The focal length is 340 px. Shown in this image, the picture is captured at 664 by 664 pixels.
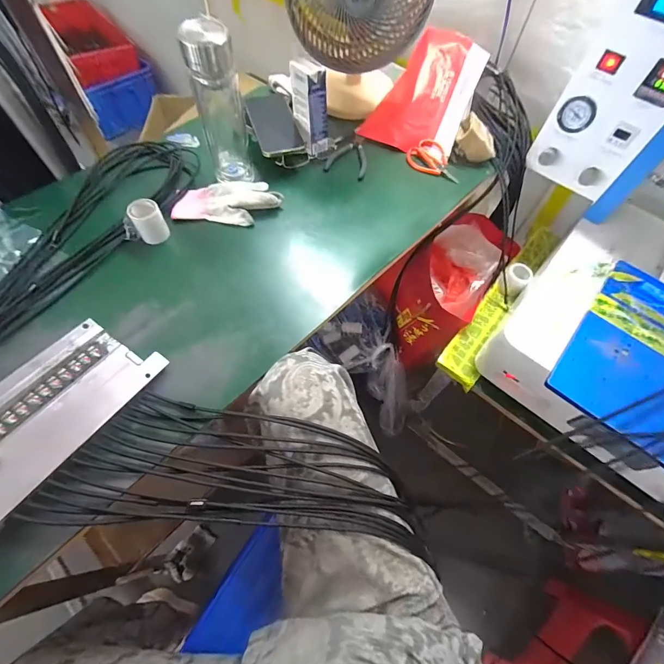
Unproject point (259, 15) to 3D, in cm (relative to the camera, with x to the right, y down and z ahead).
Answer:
(-27.4, -120.1, 131.9)

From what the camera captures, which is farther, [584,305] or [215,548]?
[215,548]

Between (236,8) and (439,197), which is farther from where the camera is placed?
(236,8)

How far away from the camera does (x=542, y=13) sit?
0.713m

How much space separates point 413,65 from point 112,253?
662 millimetres

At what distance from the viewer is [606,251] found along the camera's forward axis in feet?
2.092

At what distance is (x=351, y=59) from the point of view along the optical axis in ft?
2.027

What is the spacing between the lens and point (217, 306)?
0.518m

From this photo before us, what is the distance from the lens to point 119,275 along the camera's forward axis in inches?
20.15

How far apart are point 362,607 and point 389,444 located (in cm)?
62.9

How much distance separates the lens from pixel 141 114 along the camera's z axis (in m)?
1.647

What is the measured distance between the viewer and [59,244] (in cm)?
51.9

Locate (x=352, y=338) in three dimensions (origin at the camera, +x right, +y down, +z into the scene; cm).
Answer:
(5.2, 1.7, 83.7)

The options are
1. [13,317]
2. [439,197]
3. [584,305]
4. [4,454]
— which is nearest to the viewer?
[4,454]

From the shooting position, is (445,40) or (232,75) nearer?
(232,75)

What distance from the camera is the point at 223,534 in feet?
3.433

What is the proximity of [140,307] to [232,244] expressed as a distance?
0.561 ft

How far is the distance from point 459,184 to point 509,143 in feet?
0.490

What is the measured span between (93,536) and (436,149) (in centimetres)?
98.6

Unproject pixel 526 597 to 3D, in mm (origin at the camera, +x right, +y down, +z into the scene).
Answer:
(525, 718, 911)

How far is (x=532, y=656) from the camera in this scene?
2.594ft

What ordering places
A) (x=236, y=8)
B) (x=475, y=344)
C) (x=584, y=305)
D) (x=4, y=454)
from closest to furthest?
(x=4, y=454) → (x=584, y=305) → (x=475, y=344) → (x=236, y=8)

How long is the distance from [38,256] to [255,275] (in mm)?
304
